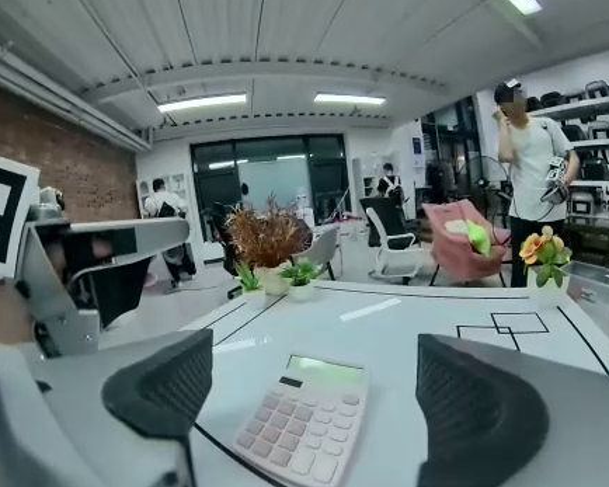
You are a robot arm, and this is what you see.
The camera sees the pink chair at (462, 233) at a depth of 1.6 metres.
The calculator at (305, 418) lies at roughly 0.2 metres from the camera.
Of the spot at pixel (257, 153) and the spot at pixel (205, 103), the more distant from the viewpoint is the spot at pixel (257, 153).
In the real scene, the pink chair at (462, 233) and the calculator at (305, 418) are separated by 2.0 metres, point to point.
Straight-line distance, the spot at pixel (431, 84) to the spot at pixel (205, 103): 3.5 metres.
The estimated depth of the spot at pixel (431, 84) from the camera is 2.6 metres.
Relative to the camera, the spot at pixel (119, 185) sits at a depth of 2.9 metres.
